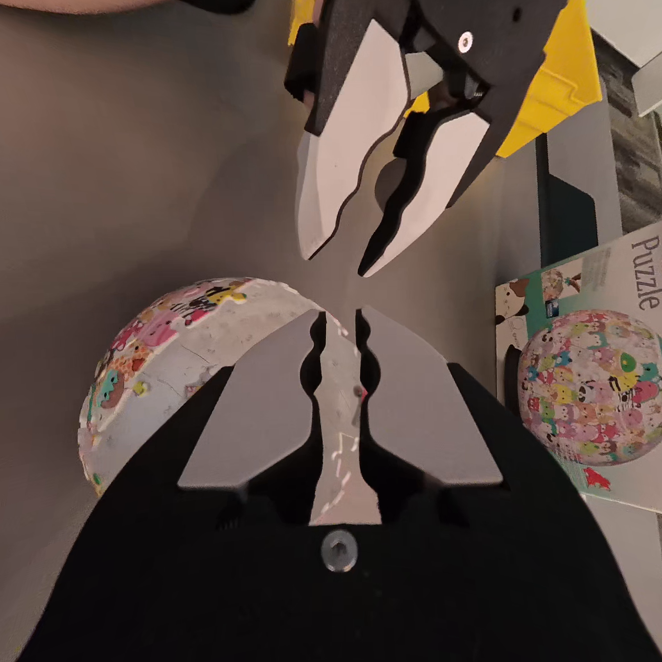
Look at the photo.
At what distance from the camera does the surface at column 264, row 275 appear?
A. 25.5 cm
B. 3.5 cm
C. 6.8 cm
D. 13.1 cm
A.
At what distance from the camera does the surface at column 463, row 0 appear?
A. 10.9 cm
B. 20.1 cm
C. 5.9 cm
D. 37.0 cm
A.
At what distance from the camera does the surface at column 580, row 218 appear?
A. 14.1 cm
B. 24.5 cm
C. 42.6 cm
D. 74.0 cm
C.
At what distance from the camera does the surface at column 617, row 529 appear?
A. 33.3 cm
B. 15.2 cm
A.
At what distance from the camera does the surface at column 228, row 391 appear?
A. 14.8 cm
B. 24.9 cm
C. 8.8 cm
C.
